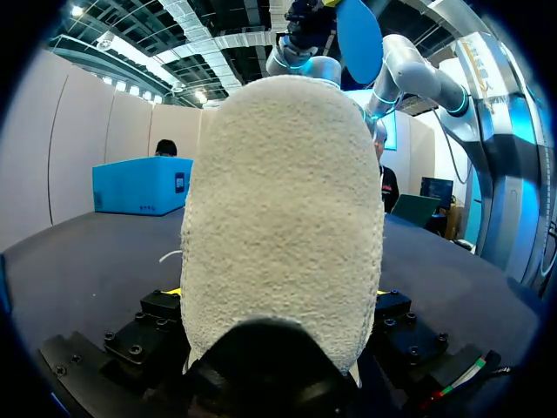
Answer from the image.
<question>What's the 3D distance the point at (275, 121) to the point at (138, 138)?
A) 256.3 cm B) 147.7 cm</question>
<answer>A)</answer>
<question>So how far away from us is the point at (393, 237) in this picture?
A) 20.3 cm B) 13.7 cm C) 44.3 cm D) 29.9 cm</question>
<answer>D)</answer>
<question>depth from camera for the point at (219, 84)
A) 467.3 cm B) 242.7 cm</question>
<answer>A)</answer>
